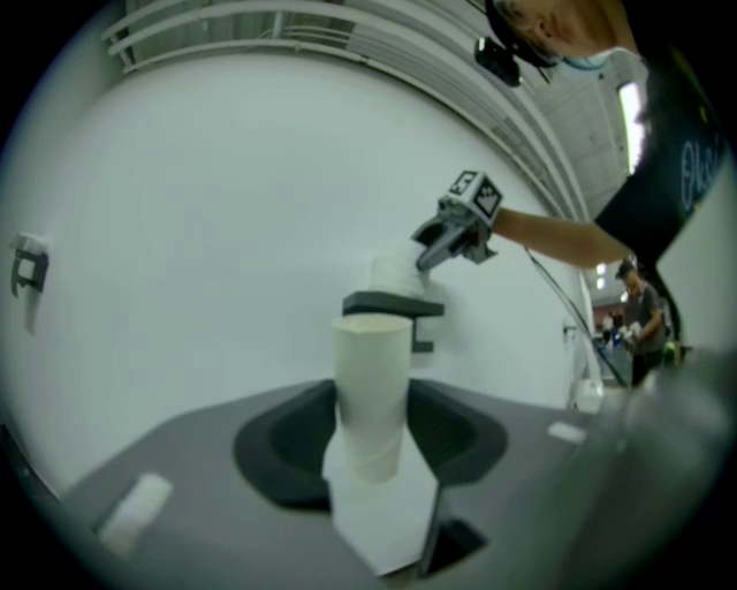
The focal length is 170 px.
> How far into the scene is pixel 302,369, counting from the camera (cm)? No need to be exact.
Roughly 27 cm.
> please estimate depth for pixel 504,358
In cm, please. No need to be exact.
I'd estimate 48 cm.
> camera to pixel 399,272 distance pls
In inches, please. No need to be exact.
11 in, roughly.
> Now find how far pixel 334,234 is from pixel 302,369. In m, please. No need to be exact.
That's roughly 0.26 m.
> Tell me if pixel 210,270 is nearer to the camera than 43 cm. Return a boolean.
true
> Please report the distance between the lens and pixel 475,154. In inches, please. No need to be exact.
Approximately 30 in.
